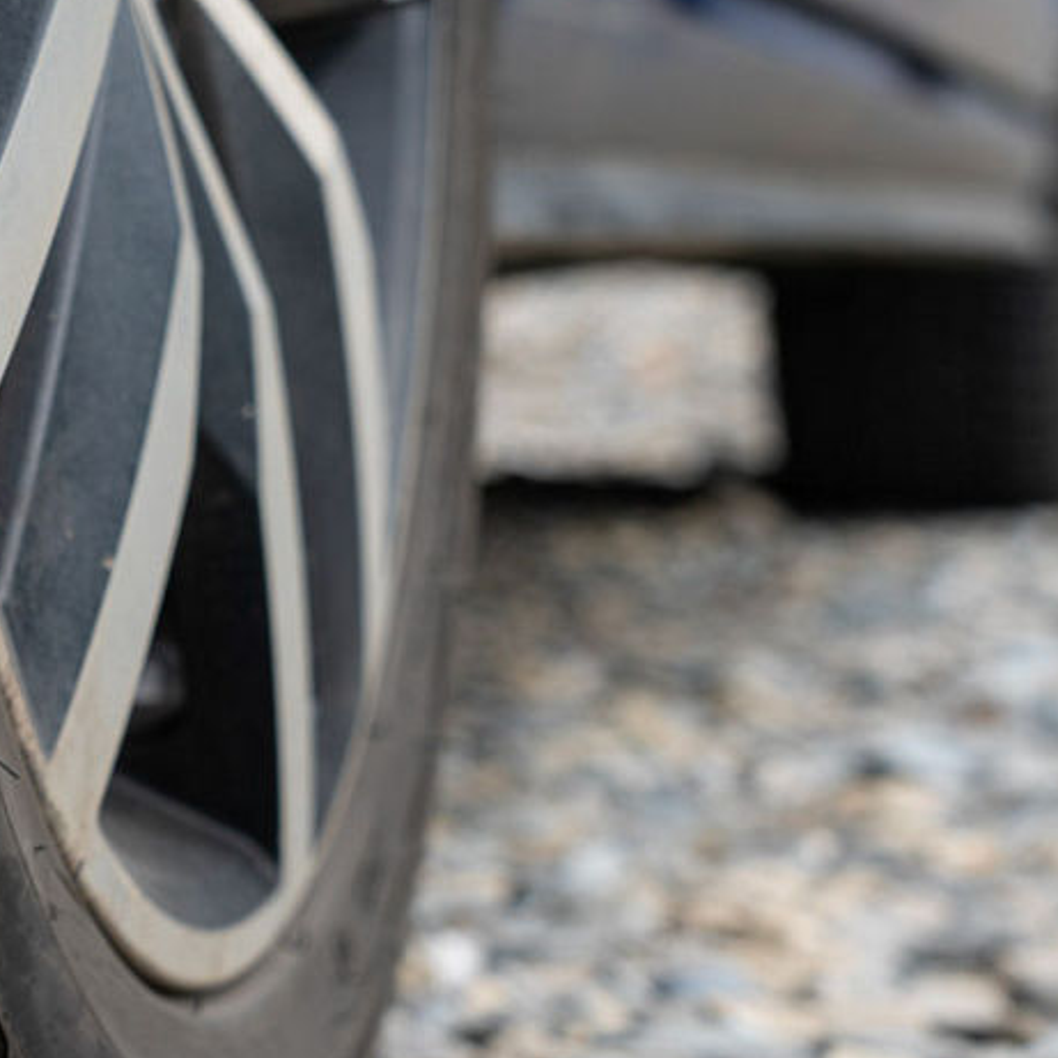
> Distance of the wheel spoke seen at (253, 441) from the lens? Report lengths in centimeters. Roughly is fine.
82
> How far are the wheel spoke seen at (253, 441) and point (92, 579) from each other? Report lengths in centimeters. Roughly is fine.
9
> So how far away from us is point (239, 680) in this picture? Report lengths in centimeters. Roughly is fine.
82
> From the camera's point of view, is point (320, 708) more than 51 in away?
nope
